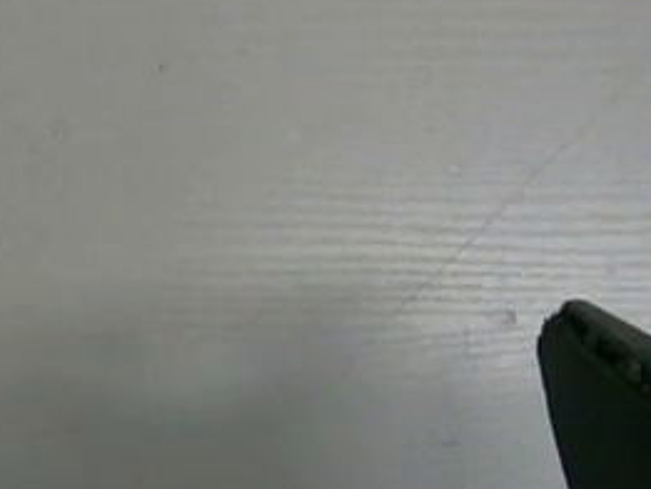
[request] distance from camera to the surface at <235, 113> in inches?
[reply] 10.7 in
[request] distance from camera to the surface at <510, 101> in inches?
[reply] 10.7 in
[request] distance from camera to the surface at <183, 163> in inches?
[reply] 10.6 in
